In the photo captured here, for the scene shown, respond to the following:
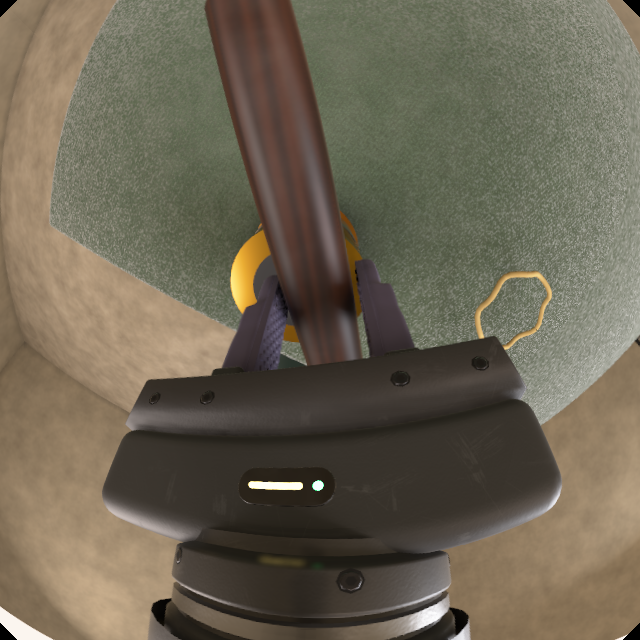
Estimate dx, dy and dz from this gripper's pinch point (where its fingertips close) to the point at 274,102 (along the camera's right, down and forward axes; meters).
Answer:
(-0.016, -0.052, -0.083)

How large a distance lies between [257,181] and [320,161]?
0.02m

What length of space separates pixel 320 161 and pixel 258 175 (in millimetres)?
23

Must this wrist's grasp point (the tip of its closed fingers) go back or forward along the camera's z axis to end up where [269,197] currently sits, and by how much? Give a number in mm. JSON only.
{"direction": "back", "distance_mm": 60}

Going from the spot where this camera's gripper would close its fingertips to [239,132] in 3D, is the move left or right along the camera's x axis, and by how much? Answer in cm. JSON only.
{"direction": "left", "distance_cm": 3.0}

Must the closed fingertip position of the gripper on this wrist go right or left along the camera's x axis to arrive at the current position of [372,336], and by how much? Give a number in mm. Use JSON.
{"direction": "right", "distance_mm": 18}

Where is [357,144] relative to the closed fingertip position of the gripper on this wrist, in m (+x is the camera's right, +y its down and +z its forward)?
(0.042, -0.179, 0.105)

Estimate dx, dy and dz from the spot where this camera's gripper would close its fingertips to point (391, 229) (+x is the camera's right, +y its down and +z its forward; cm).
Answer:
(9.1, -9.4, 16.7)

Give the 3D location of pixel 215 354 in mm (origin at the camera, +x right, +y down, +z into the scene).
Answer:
(-620, 205, 1485)

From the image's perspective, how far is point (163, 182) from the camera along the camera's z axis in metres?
0.28

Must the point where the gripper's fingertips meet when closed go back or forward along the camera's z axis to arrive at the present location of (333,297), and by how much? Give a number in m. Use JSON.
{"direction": "back", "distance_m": 0.033}

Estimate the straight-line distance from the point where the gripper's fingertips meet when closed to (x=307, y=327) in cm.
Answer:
3.4

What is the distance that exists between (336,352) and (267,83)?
0.12 m

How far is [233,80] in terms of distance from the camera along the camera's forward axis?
0.206ft

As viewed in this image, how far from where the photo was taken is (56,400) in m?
1.57

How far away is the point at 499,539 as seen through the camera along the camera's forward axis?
4.688 feet

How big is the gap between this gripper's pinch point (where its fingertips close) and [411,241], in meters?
0.23

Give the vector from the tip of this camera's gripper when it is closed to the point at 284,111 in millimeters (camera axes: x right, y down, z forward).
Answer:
(-13, -50, -80)

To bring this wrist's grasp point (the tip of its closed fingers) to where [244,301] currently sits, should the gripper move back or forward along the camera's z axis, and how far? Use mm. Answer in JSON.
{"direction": "forward", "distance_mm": 113}

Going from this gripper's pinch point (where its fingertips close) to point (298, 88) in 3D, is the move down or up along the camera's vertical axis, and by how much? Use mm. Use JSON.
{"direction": "up", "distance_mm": 58}
